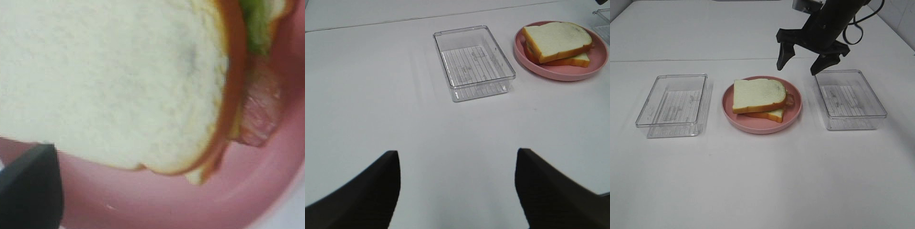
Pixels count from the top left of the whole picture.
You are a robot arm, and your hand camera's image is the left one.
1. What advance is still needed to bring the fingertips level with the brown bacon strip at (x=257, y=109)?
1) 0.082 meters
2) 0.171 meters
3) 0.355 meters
1) 0.082 meters
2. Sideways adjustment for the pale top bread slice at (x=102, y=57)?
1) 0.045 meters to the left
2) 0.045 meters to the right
1) 0.045 meters to the left
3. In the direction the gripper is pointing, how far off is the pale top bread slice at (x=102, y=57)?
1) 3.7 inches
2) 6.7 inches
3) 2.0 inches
1) 3.7 inches
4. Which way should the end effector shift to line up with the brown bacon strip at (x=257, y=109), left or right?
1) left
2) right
2) right
